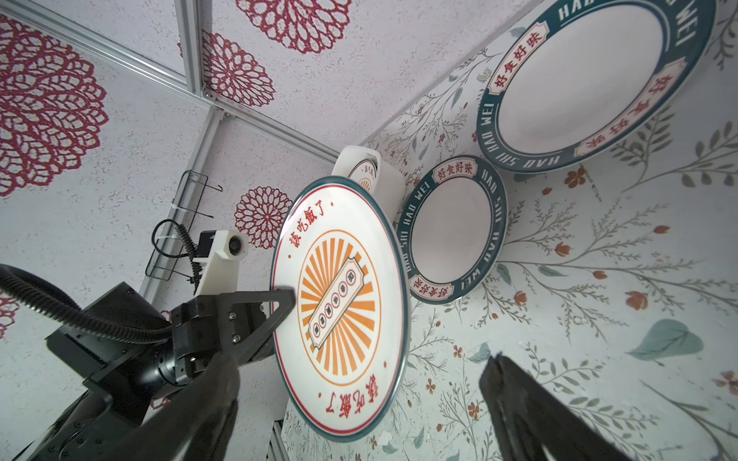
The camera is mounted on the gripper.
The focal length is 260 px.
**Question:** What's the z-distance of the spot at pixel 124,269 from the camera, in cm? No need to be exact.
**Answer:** About 57 cm.

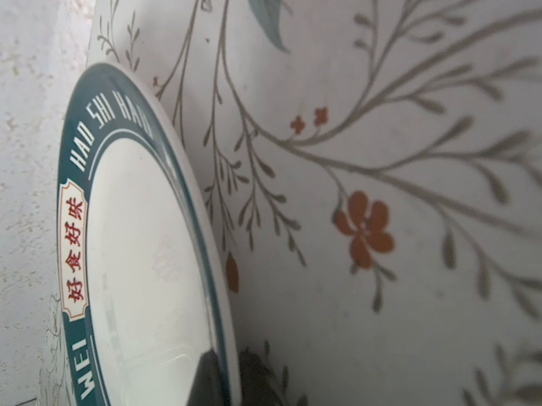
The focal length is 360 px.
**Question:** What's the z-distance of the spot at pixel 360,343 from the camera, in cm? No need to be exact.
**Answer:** About 8 cm.

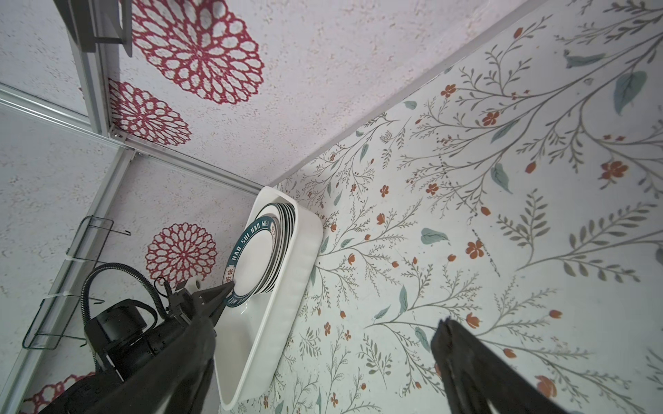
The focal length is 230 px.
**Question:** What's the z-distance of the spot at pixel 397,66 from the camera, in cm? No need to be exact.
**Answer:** About 37 cm.

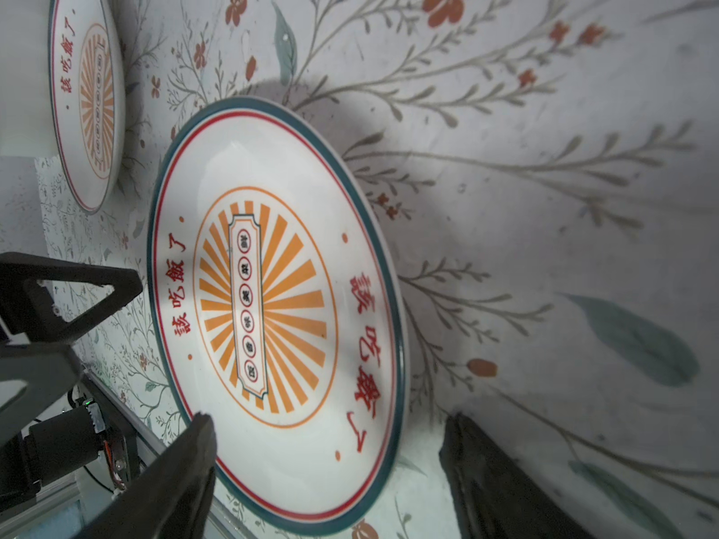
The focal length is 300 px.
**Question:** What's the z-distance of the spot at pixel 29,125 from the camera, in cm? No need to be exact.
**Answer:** About 27 cm.

